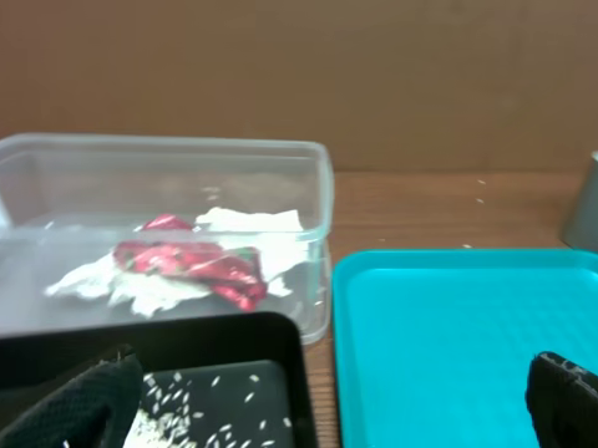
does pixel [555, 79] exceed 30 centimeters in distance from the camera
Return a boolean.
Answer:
true
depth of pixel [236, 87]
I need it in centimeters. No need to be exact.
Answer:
55 centimeters
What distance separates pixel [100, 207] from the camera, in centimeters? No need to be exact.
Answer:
46 centimeters
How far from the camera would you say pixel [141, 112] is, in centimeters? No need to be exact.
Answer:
57 centimeters
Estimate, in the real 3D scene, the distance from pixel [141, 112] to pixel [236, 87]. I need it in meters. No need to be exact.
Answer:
0.13 meters
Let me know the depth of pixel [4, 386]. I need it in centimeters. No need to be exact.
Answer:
29 centimeters
